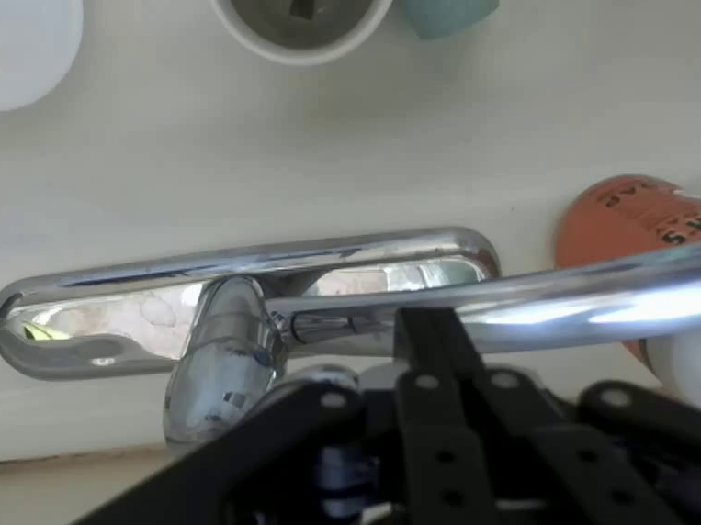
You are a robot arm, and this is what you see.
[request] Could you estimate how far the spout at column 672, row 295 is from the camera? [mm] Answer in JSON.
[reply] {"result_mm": 207}
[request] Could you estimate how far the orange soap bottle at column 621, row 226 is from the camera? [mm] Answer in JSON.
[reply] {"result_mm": 288}
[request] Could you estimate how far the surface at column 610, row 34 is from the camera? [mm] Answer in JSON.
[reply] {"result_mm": 469}
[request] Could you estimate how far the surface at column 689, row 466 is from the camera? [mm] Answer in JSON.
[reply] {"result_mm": 110}
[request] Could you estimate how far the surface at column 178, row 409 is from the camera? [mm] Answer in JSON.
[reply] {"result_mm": 230}
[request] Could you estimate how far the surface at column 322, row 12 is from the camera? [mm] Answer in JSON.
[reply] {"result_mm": 455}
